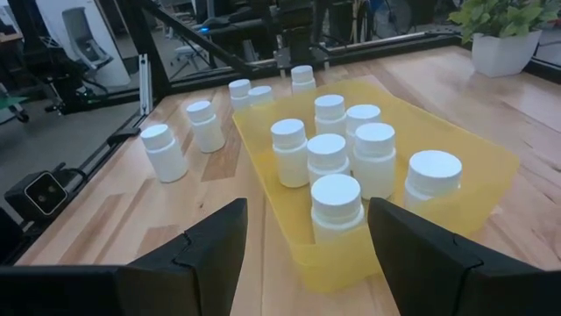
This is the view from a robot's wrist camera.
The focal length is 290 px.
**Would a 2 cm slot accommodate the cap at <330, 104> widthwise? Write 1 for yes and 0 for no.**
0

